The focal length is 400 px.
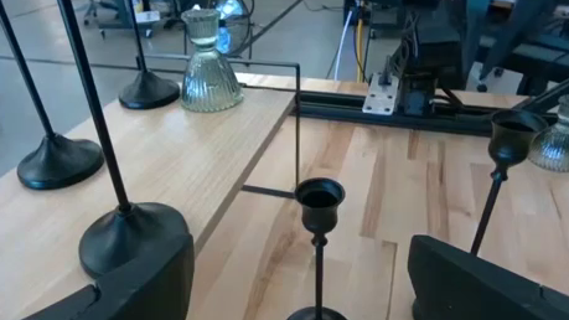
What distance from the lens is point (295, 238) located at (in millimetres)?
458

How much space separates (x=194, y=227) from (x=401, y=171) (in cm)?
38.0

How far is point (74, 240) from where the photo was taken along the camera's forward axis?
0.26m

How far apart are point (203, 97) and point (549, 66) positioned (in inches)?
27.50

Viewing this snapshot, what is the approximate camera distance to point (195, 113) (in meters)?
0.41

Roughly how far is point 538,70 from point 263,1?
4.14 metres

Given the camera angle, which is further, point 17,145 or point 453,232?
point 17,145

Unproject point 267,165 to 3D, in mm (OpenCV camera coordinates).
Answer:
(-26, 9, 583)

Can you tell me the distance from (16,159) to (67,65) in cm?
155.4

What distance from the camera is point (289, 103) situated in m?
0.43

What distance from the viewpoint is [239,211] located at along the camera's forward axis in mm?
500

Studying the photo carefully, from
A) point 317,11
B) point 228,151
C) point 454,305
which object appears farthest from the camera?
point 317,11

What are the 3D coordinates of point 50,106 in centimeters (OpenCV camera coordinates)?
(-166.6, -38.3, 278.4)

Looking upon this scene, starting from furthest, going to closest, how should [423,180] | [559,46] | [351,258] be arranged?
[559,46], [423,180], [351,258]

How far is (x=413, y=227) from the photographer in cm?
47.2

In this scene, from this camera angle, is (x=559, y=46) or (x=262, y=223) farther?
(x=559, y=46)

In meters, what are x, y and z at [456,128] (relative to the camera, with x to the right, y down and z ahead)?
(0.274, -0.050, 0.657)

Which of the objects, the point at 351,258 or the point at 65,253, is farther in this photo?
the point at 351,258

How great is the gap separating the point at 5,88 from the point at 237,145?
3520 mm

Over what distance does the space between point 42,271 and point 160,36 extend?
4.00m

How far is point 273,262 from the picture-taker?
42.8 centimetres

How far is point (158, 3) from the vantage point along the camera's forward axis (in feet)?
12.66

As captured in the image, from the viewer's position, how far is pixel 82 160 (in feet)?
1.05
